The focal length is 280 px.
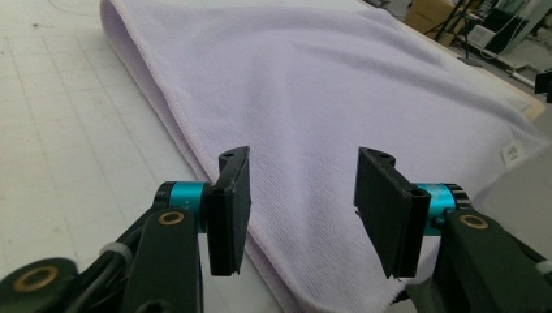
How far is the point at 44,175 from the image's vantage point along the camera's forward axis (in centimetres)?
13.0

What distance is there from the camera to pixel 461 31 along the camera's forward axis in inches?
103.84

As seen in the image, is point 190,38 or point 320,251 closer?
point 320,251

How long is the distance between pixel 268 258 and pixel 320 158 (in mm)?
80

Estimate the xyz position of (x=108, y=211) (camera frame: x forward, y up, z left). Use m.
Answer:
(0.125, -0.025, 0.075)

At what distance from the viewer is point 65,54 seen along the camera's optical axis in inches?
7.73

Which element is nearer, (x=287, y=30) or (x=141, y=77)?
(x=141, y=77)

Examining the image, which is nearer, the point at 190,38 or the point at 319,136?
the point at 319,136

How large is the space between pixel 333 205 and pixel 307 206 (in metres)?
0.015

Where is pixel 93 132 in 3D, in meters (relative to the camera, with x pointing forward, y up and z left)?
(0.154, 0.013, 0.101)

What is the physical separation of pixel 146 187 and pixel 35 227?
0.044 m

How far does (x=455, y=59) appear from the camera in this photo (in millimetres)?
421

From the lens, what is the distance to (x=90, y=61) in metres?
0.197

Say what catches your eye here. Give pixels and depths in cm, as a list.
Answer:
- towel (313, 98): 23.1 cm

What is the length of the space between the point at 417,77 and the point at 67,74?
1.037 feet

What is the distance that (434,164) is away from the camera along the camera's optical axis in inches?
8.46

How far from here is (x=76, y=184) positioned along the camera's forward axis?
0.429ft

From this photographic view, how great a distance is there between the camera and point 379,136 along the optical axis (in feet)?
0.729
